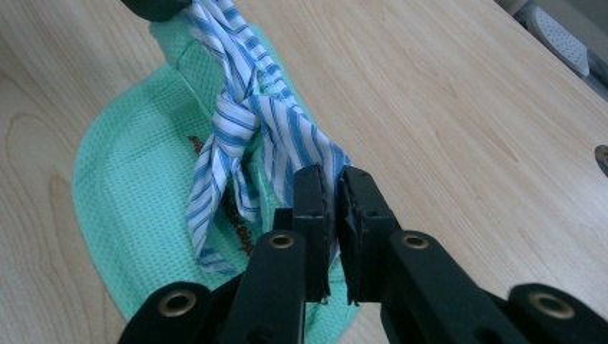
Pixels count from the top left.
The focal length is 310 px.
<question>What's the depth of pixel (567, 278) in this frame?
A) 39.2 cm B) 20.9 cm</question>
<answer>B</answer>
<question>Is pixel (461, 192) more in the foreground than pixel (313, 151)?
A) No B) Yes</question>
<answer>A</answer>
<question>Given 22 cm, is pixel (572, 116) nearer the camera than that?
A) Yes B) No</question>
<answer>B</answer>
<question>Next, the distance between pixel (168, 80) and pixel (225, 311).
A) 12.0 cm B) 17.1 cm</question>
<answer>B</answer>
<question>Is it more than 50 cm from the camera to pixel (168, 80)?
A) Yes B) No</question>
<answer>B</answer>
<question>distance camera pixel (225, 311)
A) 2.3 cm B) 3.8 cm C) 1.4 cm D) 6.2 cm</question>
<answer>D</answer>
